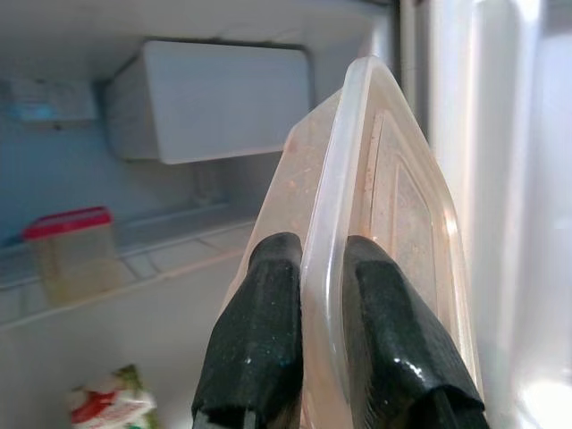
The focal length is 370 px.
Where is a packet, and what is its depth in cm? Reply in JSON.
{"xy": [106, 411], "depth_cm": 35.1}
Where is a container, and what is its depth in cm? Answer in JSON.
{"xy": [393, 206], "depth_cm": 16.5}
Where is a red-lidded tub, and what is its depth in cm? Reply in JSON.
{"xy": [71, 254], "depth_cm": 30.7}
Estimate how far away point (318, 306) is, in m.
0.078
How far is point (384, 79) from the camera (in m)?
0.165
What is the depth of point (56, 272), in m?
0.307
